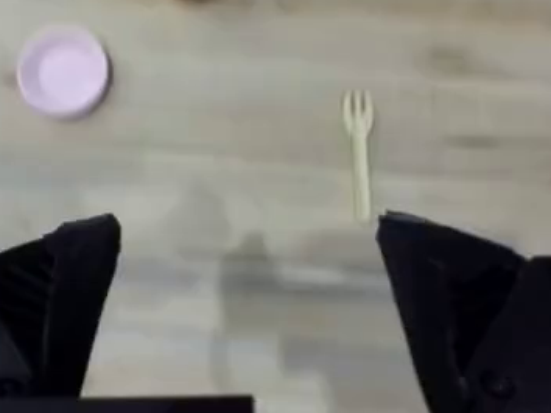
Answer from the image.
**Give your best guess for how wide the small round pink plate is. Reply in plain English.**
Best guess: 80 mm.

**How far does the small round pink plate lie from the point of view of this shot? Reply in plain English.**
Estimated at 498 mm.

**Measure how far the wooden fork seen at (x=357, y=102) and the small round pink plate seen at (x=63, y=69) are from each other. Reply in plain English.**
It comes to 257 mm.

